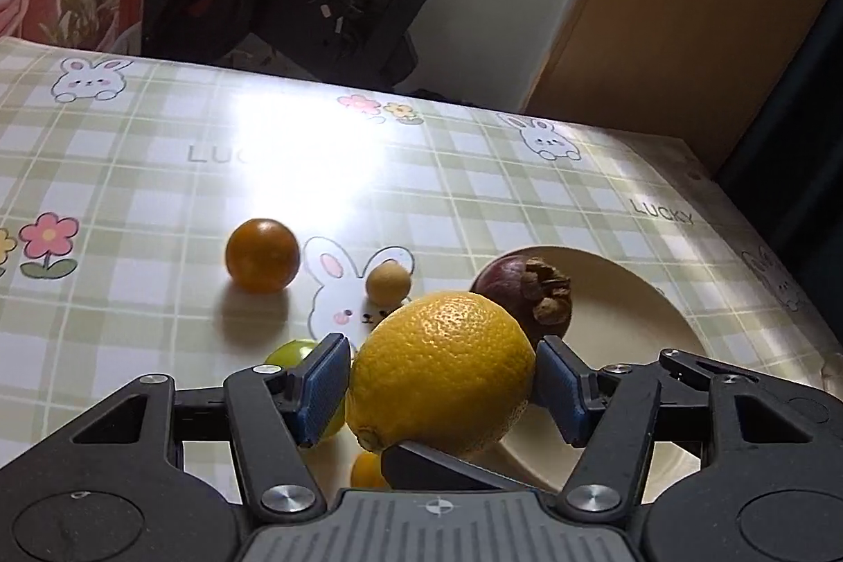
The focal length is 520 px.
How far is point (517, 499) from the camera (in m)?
0.060
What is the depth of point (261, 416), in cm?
8.3
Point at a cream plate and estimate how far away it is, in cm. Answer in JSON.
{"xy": [624, 302], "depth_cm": 36.3}
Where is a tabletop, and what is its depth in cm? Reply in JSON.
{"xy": [104, 185], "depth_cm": 29.8}
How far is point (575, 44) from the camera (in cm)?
67.1
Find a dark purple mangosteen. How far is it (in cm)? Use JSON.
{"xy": [520, 295], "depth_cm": 28.2}
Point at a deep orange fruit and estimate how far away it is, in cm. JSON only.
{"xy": [262, 256], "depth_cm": 26.5}
